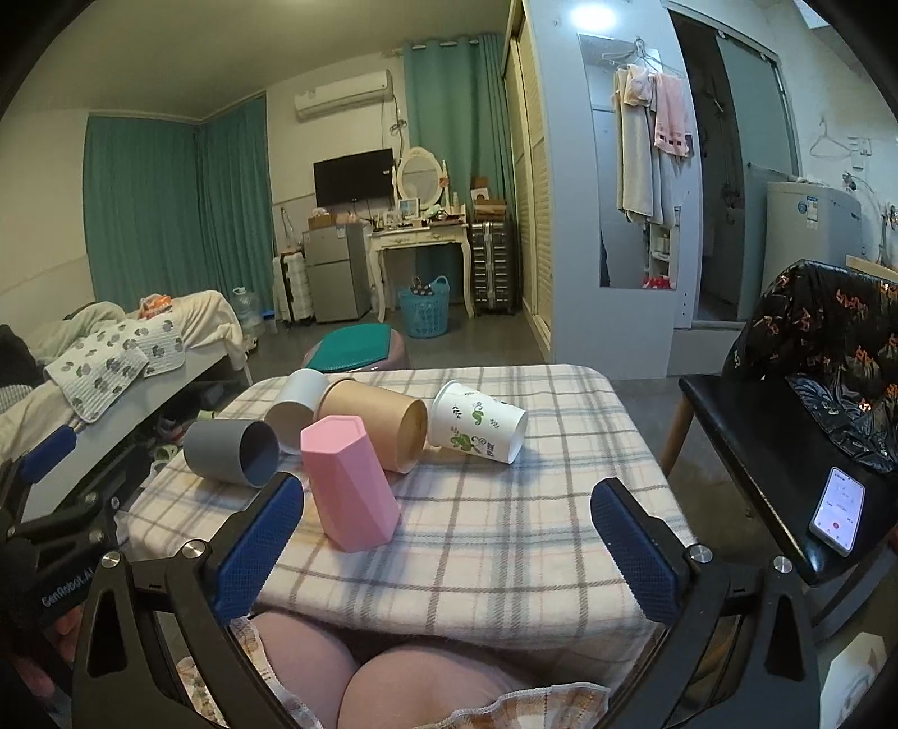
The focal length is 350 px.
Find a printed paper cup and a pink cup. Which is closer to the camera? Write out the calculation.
Printed paper cup: at (477, 429), depth: about 30.9 cm
Pink cup: at (347, 483), depth: about 22.1 cm
Comparison: 22.1 < 30.9
Closer to the camera: pink cup
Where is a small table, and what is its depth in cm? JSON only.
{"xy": [505, 539], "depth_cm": 24.5}
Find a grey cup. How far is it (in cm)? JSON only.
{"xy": [230, 451], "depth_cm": 28.0}
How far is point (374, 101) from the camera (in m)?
2.264
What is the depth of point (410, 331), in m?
2.273
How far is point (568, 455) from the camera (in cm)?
32.8
